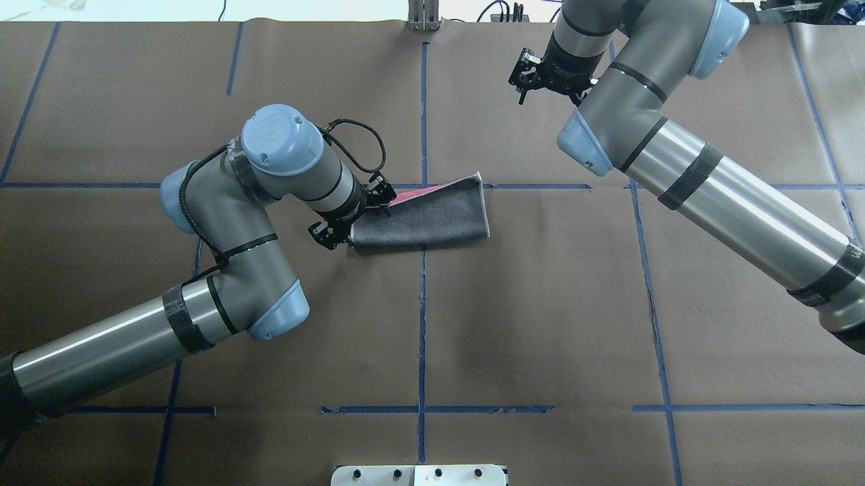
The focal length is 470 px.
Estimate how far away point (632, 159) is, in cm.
52.2
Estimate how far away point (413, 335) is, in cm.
79.6
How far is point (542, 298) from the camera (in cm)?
82.1
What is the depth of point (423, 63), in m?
0.996
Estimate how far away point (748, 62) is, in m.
1.010
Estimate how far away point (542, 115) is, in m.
0.956
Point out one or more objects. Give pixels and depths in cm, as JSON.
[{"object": "white pedestal column", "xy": [416, 474], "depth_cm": 68.8}, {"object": "aluminium frame post", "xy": [423, 15], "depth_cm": 99.2}]
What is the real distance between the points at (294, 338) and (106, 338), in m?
0.325
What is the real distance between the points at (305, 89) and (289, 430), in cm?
65.5
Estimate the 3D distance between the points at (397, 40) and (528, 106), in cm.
32.0
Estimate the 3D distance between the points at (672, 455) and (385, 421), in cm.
44.9
